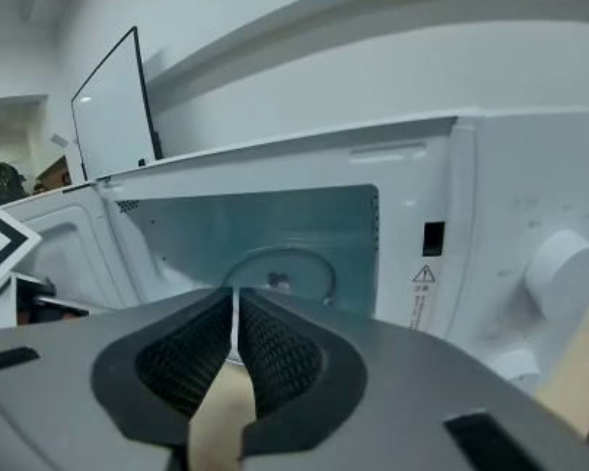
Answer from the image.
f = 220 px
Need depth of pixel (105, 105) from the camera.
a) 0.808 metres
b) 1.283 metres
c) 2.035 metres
a
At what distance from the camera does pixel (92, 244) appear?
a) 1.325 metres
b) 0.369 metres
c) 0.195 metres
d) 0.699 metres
c
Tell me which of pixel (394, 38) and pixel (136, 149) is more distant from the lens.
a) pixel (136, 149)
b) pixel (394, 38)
a
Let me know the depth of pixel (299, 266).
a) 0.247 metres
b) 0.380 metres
b
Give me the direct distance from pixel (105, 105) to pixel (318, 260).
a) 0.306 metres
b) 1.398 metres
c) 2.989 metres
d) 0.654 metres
b
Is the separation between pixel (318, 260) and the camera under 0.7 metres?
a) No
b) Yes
b
